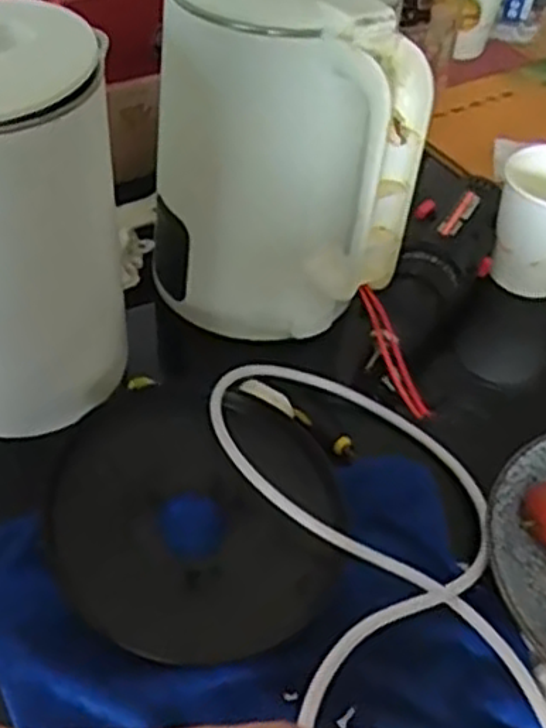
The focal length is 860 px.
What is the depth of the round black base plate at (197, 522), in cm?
46.2
